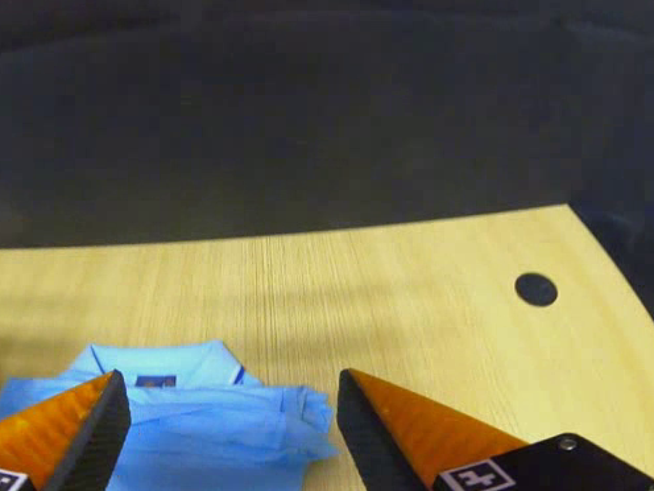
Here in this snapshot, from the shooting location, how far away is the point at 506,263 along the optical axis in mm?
492

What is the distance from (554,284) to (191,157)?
0.452 meters

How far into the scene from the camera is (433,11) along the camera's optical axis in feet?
1.094

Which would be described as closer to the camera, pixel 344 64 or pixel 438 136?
pixel 344 64

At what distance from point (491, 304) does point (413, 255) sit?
11.9 cm

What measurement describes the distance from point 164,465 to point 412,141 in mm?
429

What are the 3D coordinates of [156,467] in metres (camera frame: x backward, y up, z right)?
(-0.283, -0.213, -0.124)

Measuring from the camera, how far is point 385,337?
0.416 metres

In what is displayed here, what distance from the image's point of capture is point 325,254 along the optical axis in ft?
1.681

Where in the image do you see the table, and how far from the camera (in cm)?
[434,308], 44.4 cm

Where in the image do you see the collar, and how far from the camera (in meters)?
(156, 366), 0.372 meters

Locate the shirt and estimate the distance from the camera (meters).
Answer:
(198,482), 0.280 meters

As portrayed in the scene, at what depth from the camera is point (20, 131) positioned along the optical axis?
13.45 inches

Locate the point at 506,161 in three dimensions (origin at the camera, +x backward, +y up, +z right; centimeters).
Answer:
(-49.0, 10.9, 23.2)

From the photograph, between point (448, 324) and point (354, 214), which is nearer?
point (448, 324)

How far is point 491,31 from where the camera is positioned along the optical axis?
0.356 m

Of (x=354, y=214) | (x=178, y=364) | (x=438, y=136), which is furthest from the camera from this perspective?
(x=354, y=214)

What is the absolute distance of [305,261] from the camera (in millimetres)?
501

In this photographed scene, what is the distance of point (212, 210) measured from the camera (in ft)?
1.581
